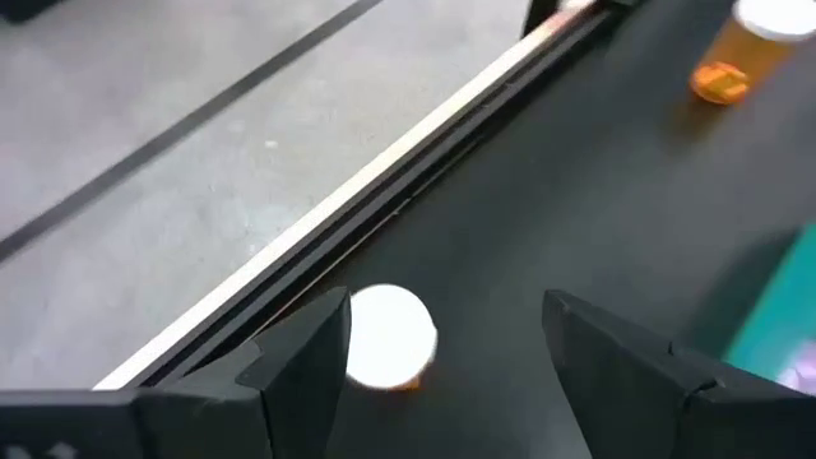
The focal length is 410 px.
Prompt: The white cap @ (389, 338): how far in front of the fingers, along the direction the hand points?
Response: Roughly 62 mm

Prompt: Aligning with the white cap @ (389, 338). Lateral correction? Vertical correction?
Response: 20 mm to the left and 52 mm down

